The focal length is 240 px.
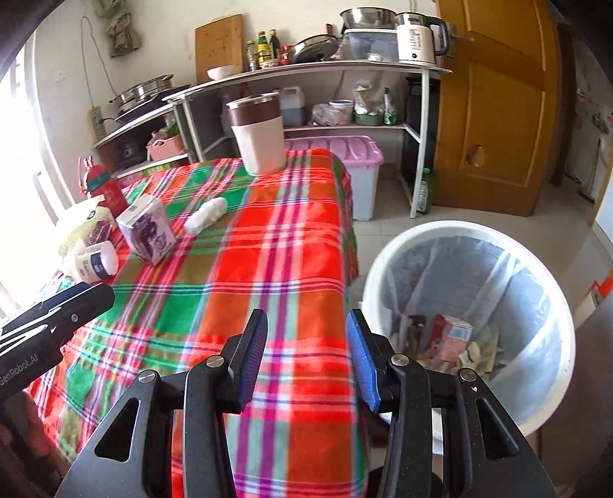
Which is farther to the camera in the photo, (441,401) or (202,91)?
(202,91)

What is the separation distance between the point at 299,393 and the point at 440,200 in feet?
4.074

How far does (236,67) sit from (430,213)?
4.215 feet

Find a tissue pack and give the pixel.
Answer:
(82,226)

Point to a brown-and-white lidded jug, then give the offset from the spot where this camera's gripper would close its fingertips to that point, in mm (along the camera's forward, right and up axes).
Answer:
(259,132), offset (194, -71, 230)

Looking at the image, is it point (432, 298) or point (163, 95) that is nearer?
point (432, 298)

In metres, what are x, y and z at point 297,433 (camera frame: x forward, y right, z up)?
(0.118, -0.004, -0.110)

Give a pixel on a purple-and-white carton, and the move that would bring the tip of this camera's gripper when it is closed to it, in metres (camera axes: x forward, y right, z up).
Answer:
(148, 230), offset (0.094, -0.178, 0.068)

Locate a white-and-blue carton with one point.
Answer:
(96, 262)

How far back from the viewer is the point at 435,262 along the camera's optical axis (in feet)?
0.847

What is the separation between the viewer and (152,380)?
61 millimetres

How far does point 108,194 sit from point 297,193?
1.252 feet

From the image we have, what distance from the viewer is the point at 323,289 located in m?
0.198

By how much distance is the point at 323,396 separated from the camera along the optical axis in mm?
136

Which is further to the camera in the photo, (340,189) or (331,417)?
(340,189)

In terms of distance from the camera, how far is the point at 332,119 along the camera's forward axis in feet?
3.290

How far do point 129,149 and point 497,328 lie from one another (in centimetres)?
165.7

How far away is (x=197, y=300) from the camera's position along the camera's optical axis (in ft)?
0.672

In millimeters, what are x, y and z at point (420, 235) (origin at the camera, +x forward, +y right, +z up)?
(232, 125, 25)

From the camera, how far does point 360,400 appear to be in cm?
14.3

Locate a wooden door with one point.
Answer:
[494, 104]

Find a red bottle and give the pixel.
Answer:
[105,190]

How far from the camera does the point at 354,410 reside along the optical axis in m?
0.132
